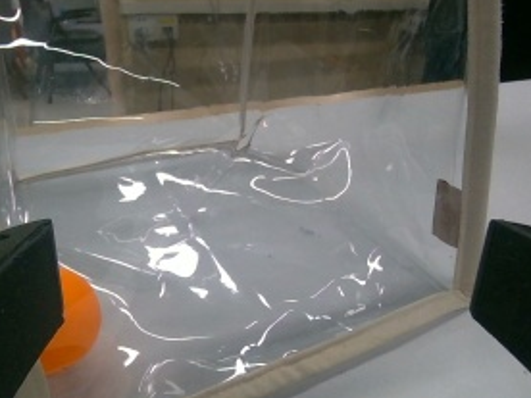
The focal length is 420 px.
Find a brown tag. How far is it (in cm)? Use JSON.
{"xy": [449, 193], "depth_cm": 20.5}
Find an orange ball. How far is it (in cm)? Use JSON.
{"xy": [70, 347], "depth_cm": 17.3}
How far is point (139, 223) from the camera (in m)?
0.275
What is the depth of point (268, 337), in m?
0.194
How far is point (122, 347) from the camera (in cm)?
18.7
